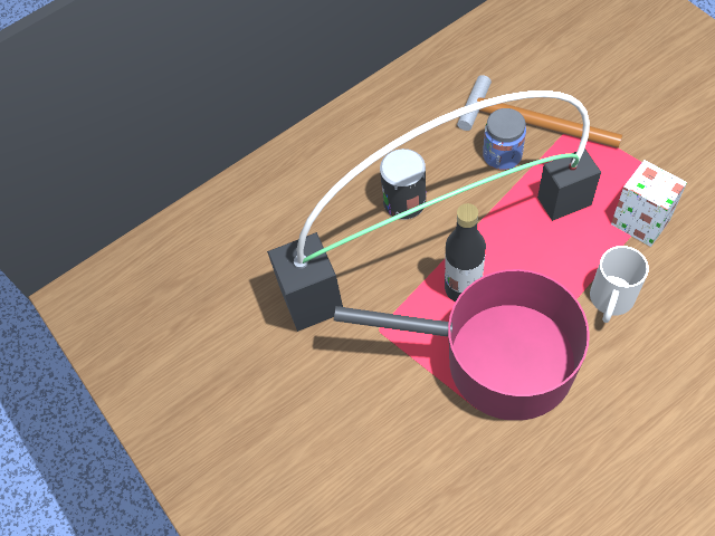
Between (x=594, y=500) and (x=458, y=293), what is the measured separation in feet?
1.206

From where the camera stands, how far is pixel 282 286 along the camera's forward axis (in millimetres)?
1289

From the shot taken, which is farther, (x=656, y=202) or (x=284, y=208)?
(x=284, y=208)

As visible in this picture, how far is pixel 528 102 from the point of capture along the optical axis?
1.584 meters

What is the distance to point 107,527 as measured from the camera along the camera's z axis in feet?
6.199

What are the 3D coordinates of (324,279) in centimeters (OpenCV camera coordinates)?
(-4.9, 1.8, 129.1)

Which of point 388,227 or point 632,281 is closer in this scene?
point 632,281

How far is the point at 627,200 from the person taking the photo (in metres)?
1.369

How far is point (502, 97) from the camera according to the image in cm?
116.4

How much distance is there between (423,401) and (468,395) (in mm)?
74

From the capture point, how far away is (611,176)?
149.3 centimetres

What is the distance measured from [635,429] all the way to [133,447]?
2.487 ft

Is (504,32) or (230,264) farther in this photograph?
(504,32)

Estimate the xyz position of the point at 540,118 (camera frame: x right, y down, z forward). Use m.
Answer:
(0.323, -0.264, 1.533)

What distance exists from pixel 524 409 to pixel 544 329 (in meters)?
0.163

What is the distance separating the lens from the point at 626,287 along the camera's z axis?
4.221ft

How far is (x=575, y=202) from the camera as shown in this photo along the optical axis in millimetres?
1435
